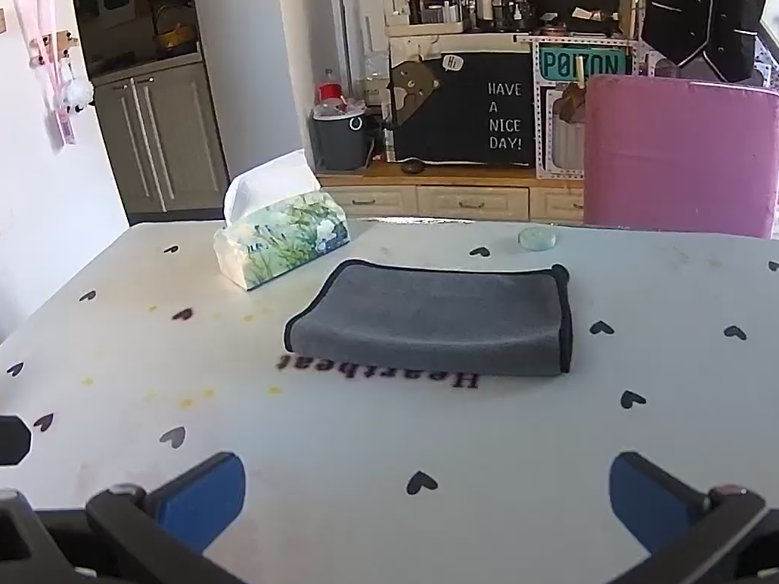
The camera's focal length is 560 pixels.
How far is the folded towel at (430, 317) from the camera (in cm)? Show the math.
Physical size ≈ 30.6 cm
Edges: (297, 314), (571, 321)
Size in the image = √((571 - 297)² + (321 - 314)²) = 274 px
Depth = focal length × physical size / size in the image = 560 × 30.6 / 274 = 62.5 cm
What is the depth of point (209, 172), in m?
2.646
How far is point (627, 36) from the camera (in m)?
1.951
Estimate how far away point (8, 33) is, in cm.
92.6
